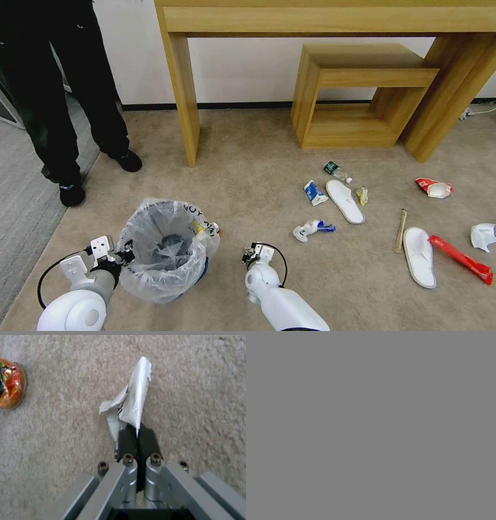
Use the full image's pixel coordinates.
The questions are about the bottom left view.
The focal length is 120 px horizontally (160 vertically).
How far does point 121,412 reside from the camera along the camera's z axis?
0.14 m

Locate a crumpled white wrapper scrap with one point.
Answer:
(134,407)

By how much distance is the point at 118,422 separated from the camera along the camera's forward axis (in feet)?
0.47
